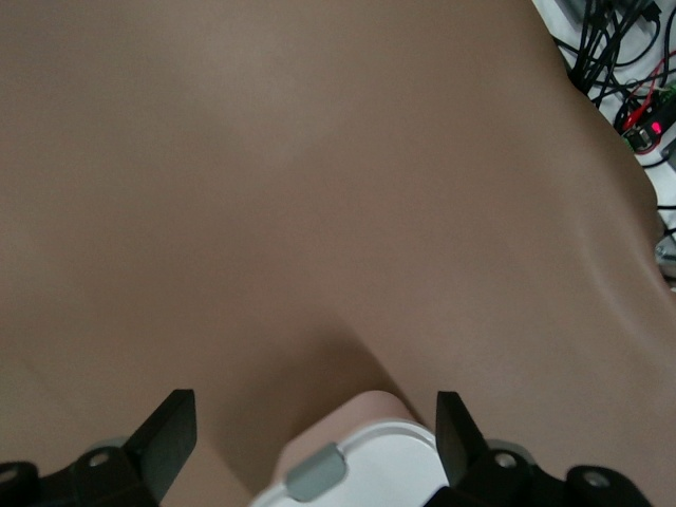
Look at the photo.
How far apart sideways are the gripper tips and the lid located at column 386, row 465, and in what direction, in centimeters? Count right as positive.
+5.5
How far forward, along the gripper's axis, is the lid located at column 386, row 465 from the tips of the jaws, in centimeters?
23.2
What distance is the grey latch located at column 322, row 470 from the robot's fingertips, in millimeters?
283
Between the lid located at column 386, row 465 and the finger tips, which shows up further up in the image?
the finger tips
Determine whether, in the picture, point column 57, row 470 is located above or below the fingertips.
below
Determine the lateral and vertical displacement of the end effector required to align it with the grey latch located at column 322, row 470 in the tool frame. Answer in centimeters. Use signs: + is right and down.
[-0.9, +16.9]
